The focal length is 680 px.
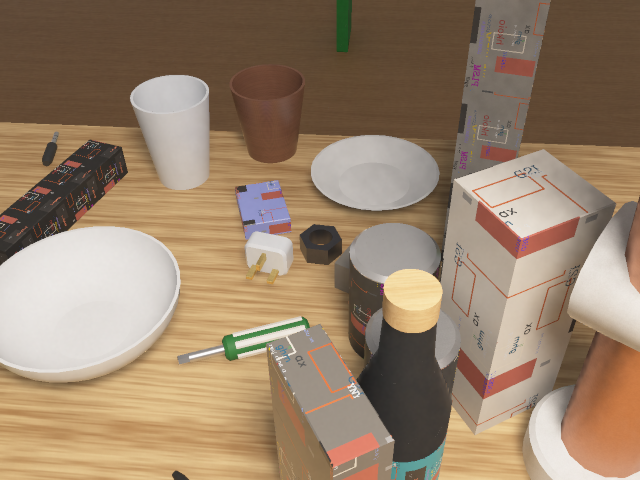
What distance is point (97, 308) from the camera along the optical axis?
654mm

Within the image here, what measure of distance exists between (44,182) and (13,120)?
1921 mm

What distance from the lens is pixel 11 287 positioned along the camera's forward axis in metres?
0.64

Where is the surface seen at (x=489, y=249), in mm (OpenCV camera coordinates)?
(110, 6, 443)

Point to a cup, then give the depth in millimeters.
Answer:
(269,117), 782 millimeters

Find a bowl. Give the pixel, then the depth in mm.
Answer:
[85,303], 659 mm

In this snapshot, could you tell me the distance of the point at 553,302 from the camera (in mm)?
474

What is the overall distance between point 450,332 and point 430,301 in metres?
0.14

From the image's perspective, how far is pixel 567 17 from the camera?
3031 millimetres

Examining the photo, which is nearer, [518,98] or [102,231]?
[518,98]

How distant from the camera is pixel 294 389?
0.37 m

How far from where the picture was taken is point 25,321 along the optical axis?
2.071 ft

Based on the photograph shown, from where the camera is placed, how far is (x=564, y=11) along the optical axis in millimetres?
3079

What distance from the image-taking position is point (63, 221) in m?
0.74

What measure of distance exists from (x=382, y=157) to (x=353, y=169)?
0.04 meters

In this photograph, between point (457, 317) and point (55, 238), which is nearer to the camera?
point (457, 317)

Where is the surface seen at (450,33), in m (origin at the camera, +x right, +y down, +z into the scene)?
(0.560, -0.887, 2.930)

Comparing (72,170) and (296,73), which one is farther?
(296,73)

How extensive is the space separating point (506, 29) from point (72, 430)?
0.47 meters
